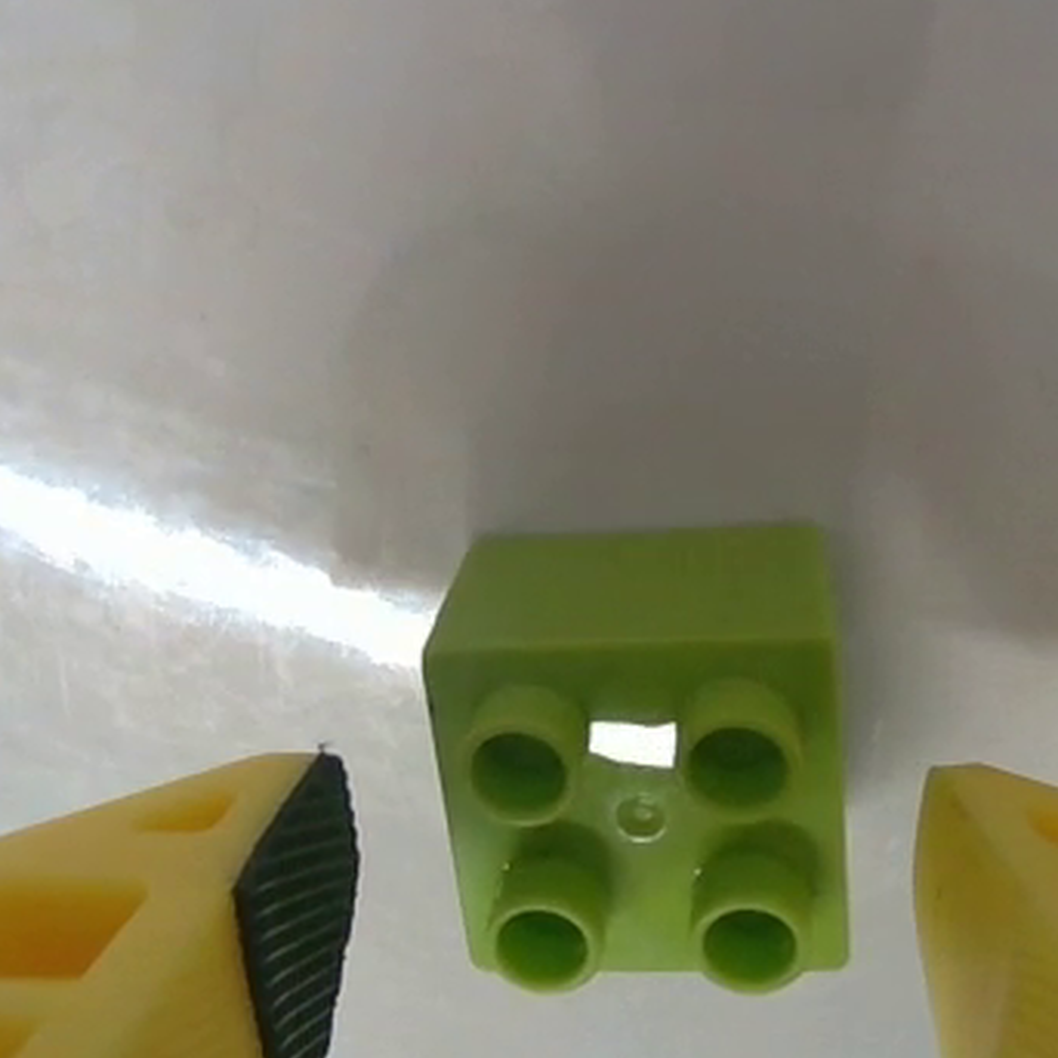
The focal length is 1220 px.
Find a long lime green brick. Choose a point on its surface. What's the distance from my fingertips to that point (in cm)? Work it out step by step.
Where the fingertips would meet: at (631, 813), depth ≈ 9.4 cm
Long lime green brick: at (630, 686), depth ≈ 9.1 cm
Ahead = object depth − fingertip depth = 9.1 − 9.4 = -0.3 cm
Right of the fingertips ≈ 0.0 cm
Down from the fingertips ≈ -1.1 cm
Distance = √(ahead² + right² + down²) = √((-0.3)² + 0.0² + (-1.1)²) = 1.1 cm
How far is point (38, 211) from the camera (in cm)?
10.4
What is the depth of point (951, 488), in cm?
10.5
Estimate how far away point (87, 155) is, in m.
0.10
